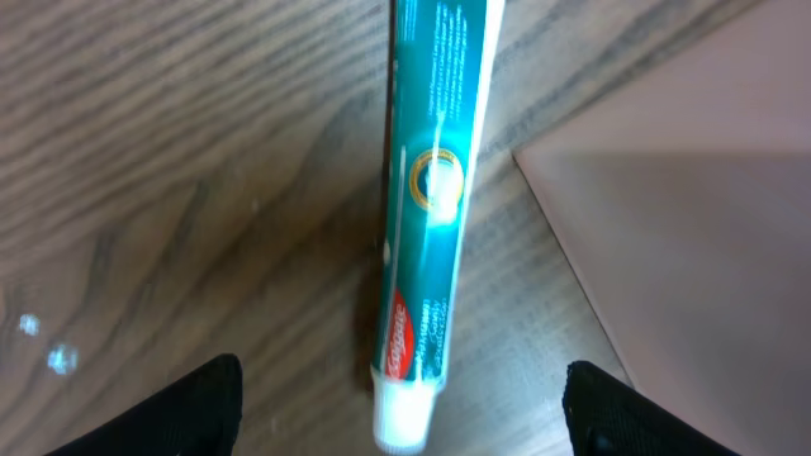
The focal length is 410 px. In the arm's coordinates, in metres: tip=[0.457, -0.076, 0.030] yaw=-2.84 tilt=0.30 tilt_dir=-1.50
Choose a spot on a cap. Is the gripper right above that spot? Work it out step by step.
Cap: pixel (403, 399)
Spot straight below the gripper: (399, 340)
Gap right in the image ≈ 0.002 m
Gap up in the image ≈ -0.018 m
Image right, in the arm's axes = (cos(yaw), sin(yaw)) = (cos(-2.84), sin(-2.84)) = (-0.955, -0.297)
Image up, in the arm's axes = (-sin(yaw), cos(yaw)) = (0.297, -0.955)
Move = gap right × image right + gap up × image up = 0.002 × (-0.955, -0.297) + (-0.018) × (0.297, -0.955) = (-0.007, 0.017) m
Goal = tip + move = (0.457, -0.076) + (-0.007, 0.017) = (0.450, -0.059) m
Distance to move = √((-0.007)² + 0.017²) = 0.018 m
Lined up (within 0.02 m)? 0.018 < 0.02, so yes
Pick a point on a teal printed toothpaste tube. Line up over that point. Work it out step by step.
Teal printed toothpaste tube: pixel (446, 29)
Spot straight below the gripper: (399, 340)
Gap right in the image ≈ 0.012 m
Gap up in the image ≈ 0.081 m
Image right, in the arm's axes = (cos(yaw), sin(yaw)) = (cos(-2.84), sin(-2.84)) = (-0.955, -0.297)
Image up, in the arm's axes = (-sin(yaw), cos(yaw)) = (0.297, -0.955)
Move = gap right × image right + gap up × image up = 0.012 × (-0.955, -0.297) + 0.081 × (0.297, -0.955) = (0.013, -0.081) m
Goal = tip + move = (0.457, -0.076) + (0.013, -0.081) = (0.470, -0.157) m
Distance to move = √(0.013² + (-0.081)²) = 0.082 m
Already lined up (within 0.02 m)? 0.082 ≥ 0.02, so no
